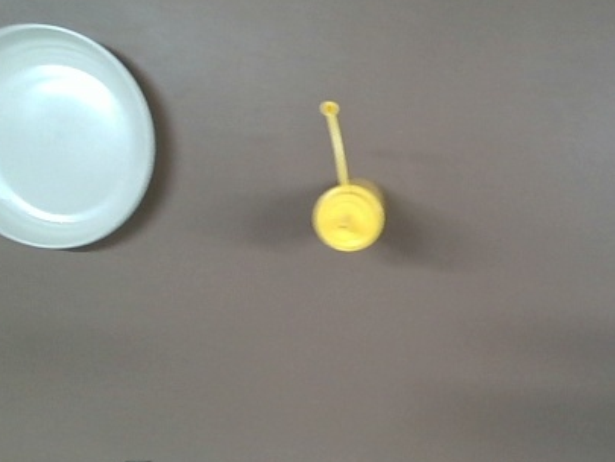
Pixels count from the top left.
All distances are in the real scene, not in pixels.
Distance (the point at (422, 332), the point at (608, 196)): 21.4 centimeters
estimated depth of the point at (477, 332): 54.9 centimeters
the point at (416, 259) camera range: 55.0 centimeters
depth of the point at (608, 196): 51.8 centimeters
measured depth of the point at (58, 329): 61.2 centimeters
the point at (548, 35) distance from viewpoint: 51.1 centimeters
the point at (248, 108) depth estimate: 55.7 centimeters
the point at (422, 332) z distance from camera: 55.7 centimeters
